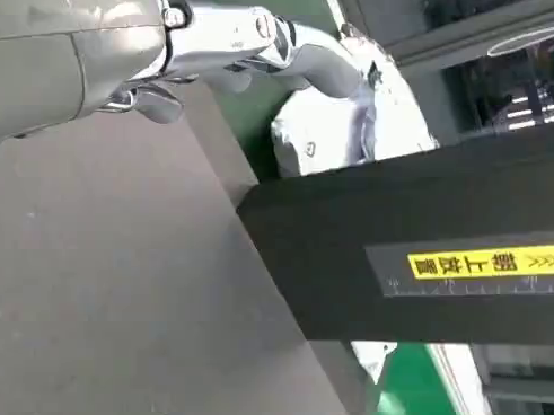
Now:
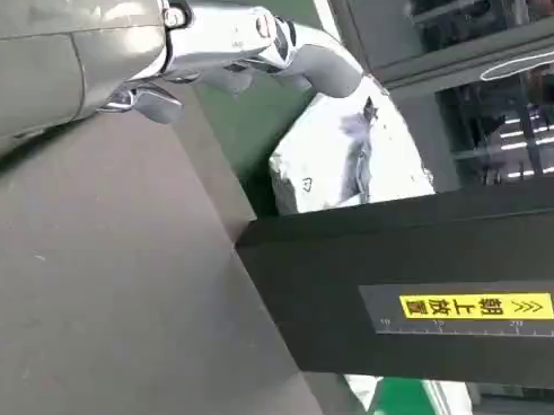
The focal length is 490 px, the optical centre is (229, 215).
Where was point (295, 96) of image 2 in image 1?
hidden
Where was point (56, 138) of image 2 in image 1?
hidden
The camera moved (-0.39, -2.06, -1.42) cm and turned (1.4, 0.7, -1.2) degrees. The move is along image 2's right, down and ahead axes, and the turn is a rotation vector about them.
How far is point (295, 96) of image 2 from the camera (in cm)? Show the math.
Match in image 1: hidden, so can't triangulate
Depth by eye ≈ 62.0 cm
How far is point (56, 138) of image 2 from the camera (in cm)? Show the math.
Match in image 1: hidden, so can't triangulate
Depth by eye ≈ 29.9 cm
